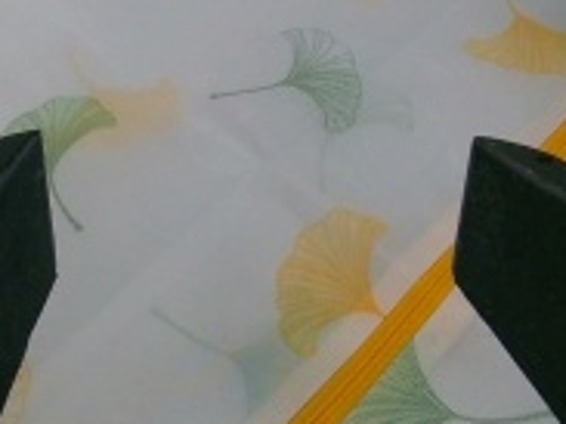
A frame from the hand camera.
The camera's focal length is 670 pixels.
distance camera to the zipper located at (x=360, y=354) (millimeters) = 211
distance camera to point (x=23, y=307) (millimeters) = 91
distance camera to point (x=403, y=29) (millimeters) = 296
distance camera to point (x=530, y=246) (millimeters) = 96
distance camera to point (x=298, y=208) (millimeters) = 239
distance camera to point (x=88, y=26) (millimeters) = 288
